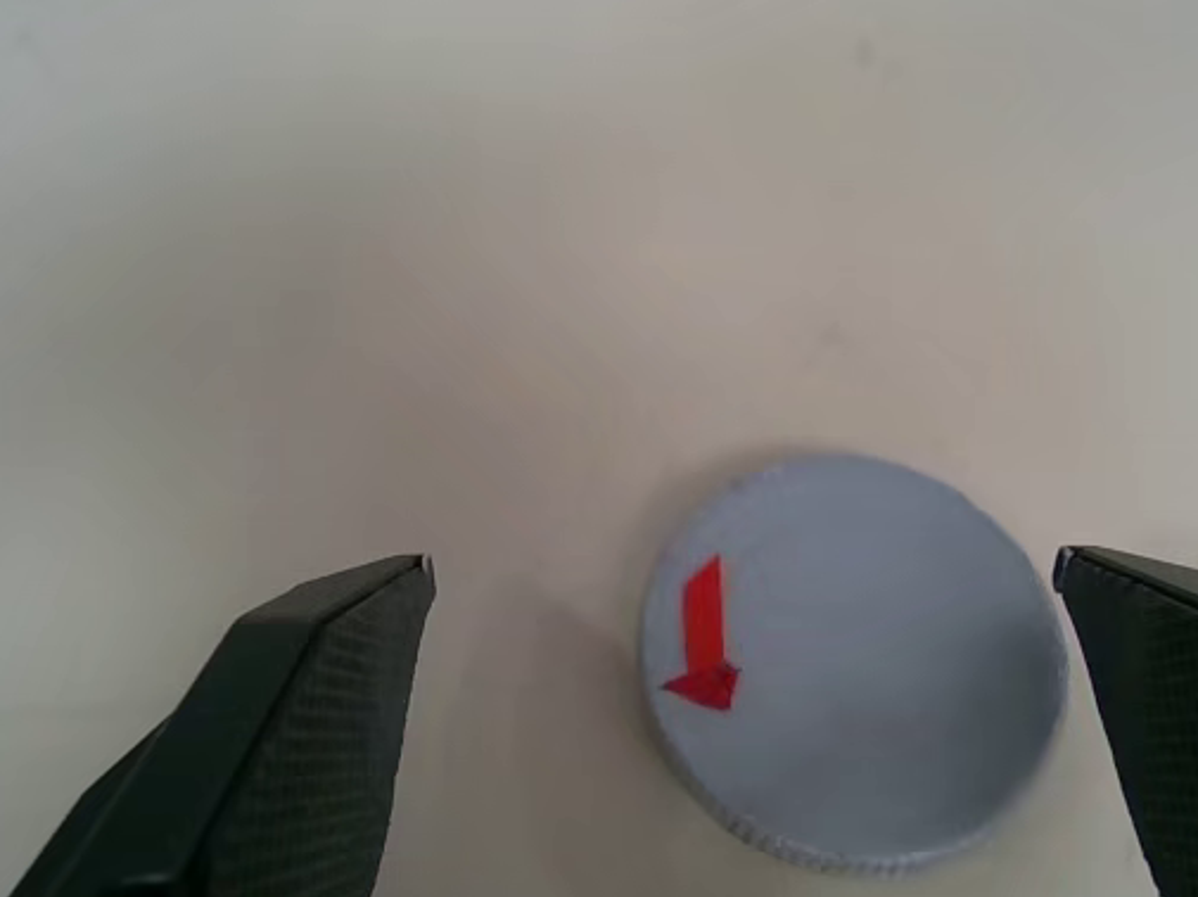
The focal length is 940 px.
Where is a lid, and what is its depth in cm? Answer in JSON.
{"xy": [857, 656], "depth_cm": 11.0}
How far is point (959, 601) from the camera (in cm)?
11.5
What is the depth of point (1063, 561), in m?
0.101
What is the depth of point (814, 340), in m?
0.152
